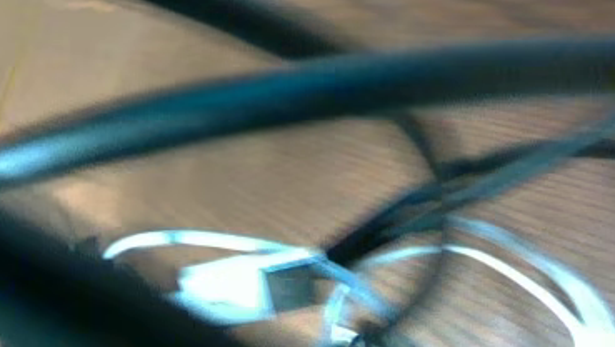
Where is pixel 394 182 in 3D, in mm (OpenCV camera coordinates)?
(46, 5, 310)

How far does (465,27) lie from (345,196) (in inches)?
4.39

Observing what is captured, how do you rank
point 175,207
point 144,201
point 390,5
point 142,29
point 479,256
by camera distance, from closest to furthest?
point 479,256 → point 390,5 → point 175,207 → point 144,201 → point 142,29

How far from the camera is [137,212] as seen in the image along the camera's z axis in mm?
471

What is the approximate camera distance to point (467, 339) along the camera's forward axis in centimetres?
26.2

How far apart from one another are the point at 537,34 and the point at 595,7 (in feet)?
0.081

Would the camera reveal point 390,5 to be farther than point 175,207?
No

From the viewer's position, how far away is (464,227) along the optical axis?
0.278m

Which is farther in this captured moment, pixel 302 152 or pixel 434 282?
pixel 302 152

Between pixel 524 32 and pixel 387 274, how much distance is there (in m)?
0.138

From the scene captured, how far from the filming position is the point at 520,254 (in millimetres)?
258

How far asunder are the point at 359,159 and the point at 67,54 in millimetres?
509

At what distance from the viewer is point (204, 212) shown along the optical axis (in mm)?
409

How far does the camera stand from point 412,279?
28.8 cm

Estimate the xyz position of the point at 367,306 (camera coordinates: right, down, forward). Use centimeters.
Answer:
(3.2, 7.2, 29.9)

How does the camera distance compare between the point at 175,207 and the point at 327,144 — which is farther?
the point at 175,207

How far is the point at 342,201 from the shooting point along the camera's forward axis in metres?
0.329

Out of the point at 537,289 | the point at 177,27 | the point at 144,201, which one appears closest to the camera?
the point at 537,289

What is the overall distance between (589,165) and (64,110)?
22.68 inches

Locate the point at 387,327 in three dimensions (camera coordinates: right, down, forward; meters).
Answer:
(0.041, 0.081, 0.289)

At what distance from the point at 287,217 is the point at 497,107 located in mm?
140

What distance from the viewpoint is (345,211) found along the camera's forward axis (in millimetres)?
326

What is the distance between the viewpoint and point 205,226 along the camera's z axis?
405 millimetres
